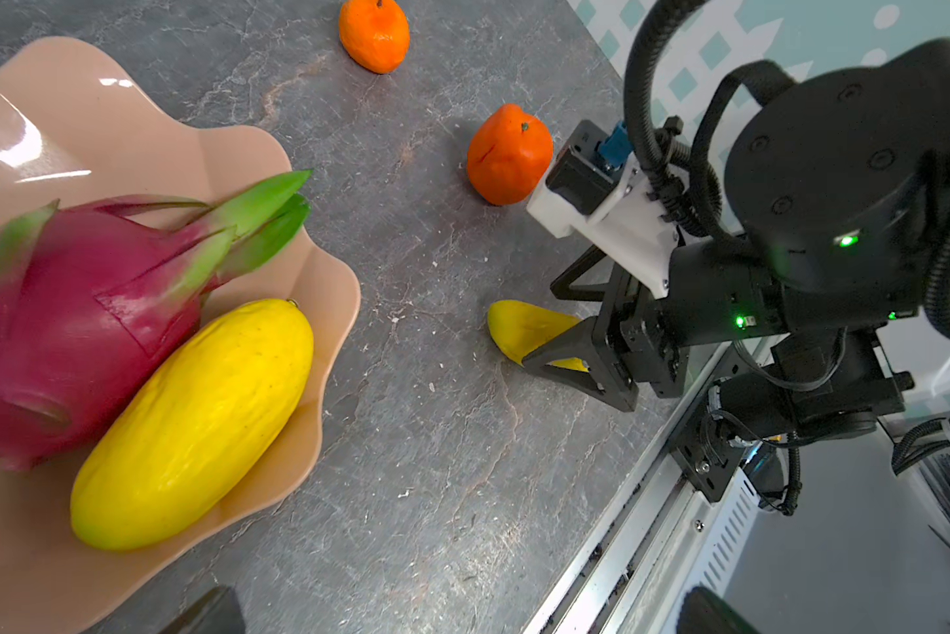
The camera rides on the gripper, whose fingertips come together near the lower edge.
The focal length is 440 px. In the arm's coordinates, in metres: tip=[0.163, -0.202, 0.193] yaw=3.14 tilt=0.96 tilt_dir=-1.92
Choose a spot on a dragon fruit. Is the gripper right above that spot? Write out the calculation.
Dragon fruit: pixel (37, 339)
Where the gripper would land: (307, 591)
Gap right in the picture ~ -0.119 m
Gap up in the picture ~ 0.082 m
Picture right, in the arm's axes = (cos(yaw), sin(yaw)) = (cos(3.14), sin(3.14)) = (-1.000, 0.002)
Picture up, in the arm's axes = (-sin(yaw), cos(yaw)) = (-0.002, -1.000)
Move = gap right * picture right + gap up * picture up = -0.119 * (-1.000, 0.002) + 0.082 * (-0.002, -1.000) = (0.119, -0.082) m
Target = tip + move = (0.163, -0.202) + (0.119, -0.082) = (0.282, -0.284) m
Distance to move = sqrt(0.119**2 + (-0.082)**2) = 0.145 m
Lined up (within 0.02 m)? 0.145 >= 0.02, so no
